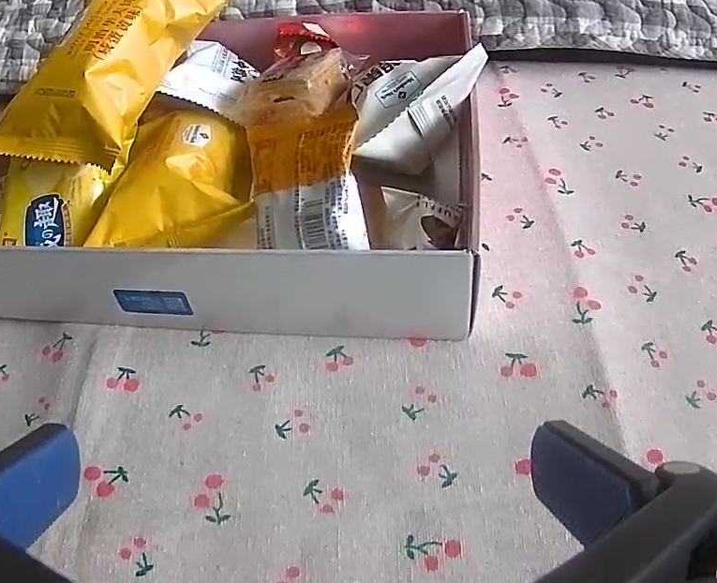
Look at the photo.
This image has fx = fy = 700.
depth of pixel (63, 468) The depth is 11.6 cm.
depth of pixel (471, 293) The depth is 25.0 cm.
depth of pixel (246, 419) The depth is 25.2 cm.
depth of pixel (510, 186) The depth is 32.8 cm.
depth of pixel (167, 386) The depth is 26.5 cm.
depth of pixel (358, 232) The depth is 26.3 cm.
